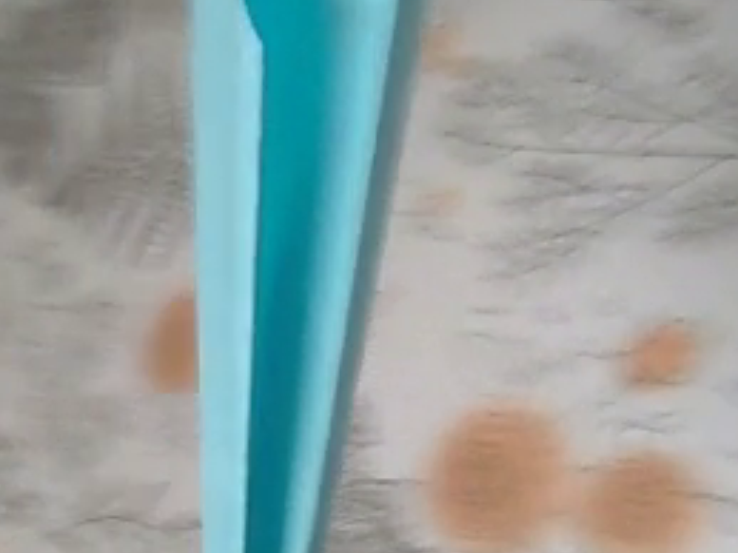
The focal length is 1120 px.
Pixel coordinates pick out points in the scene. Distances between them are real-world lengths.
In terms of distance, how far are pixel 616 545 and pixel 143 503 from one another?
0.597ft

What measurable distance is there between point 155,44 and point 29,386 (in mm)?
152

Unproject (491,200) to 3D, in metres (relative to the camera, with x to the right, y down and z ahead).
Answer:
(0.034, -0.021, 0.329)

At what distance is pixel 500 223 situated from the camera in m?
0.33

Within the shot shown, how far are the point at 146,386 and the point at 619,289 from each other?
7.34 inches

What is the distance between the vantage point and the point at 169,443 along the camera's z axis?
0.39 meters

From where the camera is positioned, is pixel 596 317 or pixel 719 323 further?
pixel 596 317

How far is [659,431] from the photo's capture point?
0.893ft

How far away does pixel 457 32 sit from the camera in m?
0.36

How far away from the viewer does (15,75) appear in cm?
55.1

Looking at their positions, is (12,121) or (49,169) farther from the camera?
(12,121)

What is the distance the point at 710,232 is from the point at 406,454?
0.326 ft

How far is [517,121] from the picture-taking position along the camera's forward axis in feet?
1.09

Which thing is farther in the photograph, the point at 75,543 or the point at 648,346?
the point at 75,543

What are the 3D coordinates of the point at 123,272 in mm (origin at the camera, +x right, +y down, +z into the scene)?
(-97, -2, 437)

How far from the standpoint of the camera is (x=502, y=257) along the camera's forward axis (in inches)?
12.61

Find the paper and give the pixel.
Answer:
(289, 183)

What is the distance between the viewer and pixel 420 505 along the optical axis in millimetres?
309
